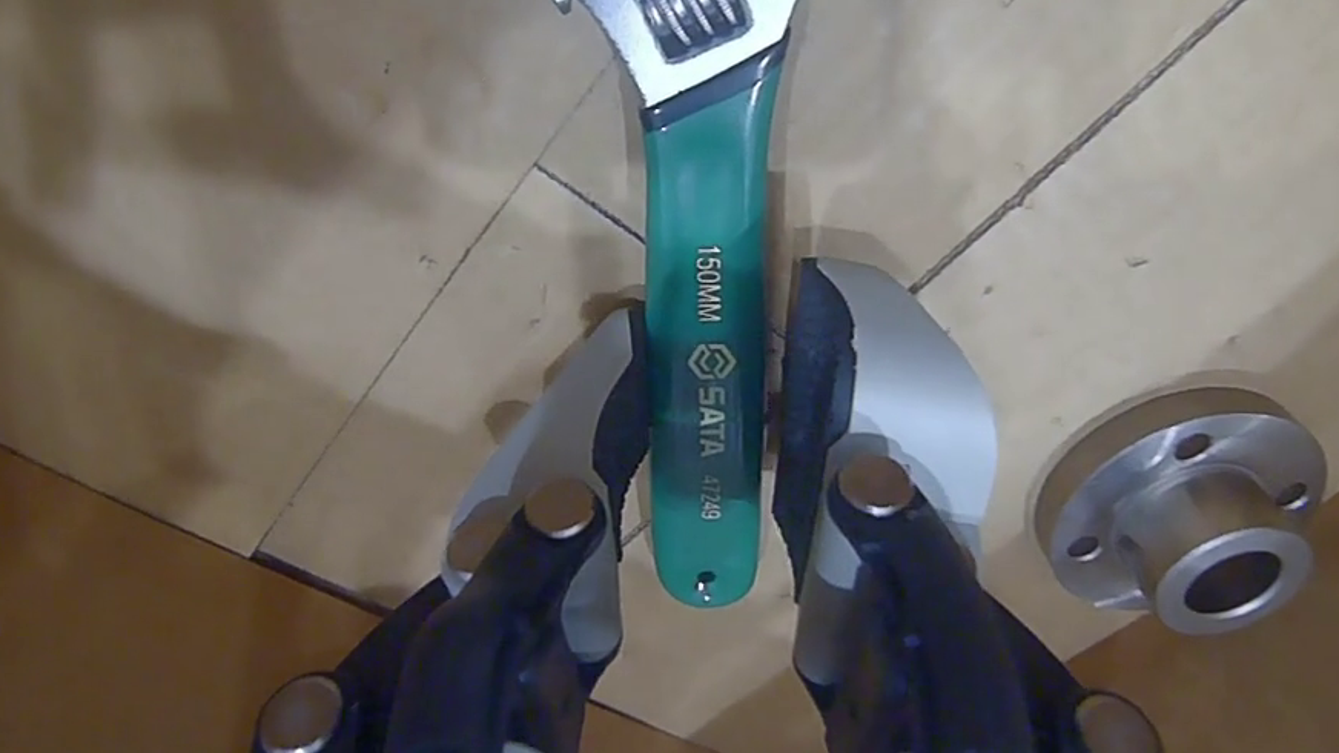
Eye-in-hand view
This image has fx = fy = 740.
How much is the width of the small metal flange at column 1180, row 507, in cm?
4.6
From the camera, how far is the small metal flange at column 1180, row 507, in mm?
134
